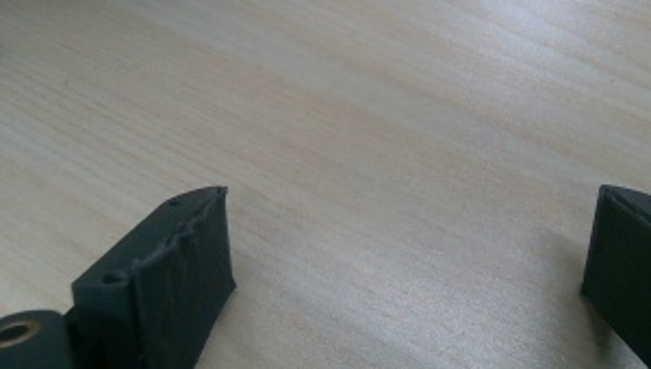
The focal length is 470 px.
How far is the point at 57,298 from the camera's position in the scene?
109 millimetres

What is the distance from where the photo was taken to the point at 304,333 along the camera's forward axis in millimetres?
102

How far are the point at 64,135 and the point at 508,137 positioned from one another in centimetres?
11.8

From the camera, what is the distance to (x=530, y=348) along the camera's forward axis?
96mm

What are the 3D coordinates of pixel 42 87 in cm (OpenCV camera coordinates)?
(-8.0, -2.7, 13.9)

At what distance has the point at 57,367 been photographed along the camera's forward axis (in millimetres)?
53

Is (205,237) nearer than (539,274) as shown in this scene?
Yes

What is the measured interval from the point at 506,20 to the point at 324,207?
0.273 feet

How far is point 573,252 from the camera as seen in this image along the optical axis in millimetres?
105

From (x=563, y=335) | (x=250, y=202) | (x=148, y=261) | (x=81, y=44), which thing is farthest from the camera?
(x=81, y=44)

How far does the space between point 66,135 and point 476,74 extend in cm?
11.3

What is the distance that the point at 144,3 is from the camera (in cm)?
15.4

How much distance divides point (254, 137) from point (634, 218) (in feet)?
0.292

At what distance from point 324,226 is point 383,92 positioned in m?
0.043

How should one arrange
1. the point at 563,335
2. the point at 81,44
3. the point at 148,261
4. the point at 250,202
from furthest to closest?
the point at 81,44
the point at 250,202
the point at 563,335
the point at 148,261

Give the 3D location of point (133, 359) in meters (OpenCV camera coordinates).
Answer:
(-0.025, 0.023, 0.063)

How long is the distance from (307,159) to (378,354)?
0.051 m

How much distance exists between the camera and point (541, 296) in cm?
10.1

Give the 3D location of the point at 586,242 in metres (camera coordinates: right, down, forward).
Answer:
(0.061, 0.014, 0.106)

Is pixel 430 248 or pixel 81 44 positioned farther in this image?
pixel 81 44

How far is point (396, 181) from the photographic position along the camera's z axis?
0.384ft

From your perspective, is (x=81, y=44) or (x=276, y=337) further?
(x=81, y=44)

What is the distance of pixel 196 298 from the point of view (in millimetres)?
77
